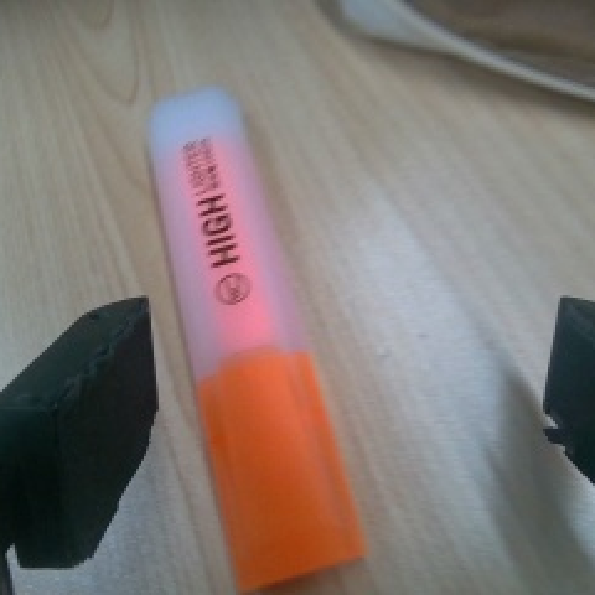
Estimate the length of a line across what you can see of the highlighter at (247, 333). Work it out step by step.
Actual size ≈ 2.5 cm
Endpoints: (188, 350), (298, 319)
Size in pixels = √((298 - 188)² + (350 - 319)²) = 114 px
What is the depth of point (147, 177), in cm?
14.8
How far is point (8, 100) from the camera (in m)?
0.169
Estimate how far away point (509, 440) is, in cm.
10.7
